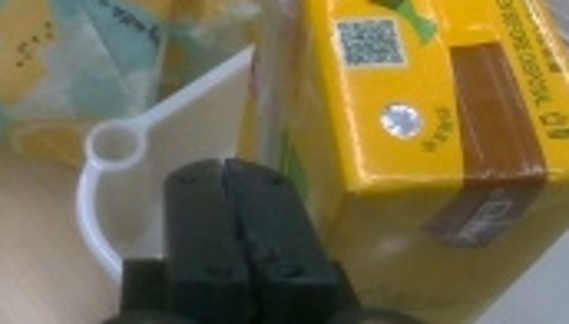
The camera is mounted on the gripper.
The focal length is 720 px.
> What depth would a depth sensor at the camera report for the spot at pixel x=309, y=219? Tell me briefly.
Somewhere near 0.090m.
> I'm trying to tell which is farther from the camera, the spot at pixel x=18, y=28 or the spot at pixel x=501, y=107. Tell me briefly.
The spot at pixel x=18, y=28.
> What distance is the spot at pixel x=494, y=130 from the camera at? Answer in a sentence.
I'd say 0.111m.
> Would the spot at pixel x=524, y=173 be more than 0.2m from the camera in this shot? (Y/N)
N
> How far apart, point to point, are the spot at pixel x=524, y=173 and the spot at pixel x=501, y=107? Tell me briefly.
Looks like 0.011m.
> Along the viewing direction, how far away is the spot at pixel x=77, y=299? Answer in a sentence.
Its depth is about 0.203m.
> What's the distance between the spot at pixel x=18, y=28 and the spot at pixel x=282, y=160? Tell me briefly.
Straight line: 0.098m.
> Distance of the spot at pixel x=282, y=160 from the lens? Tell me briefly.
Depth: 0.119m.
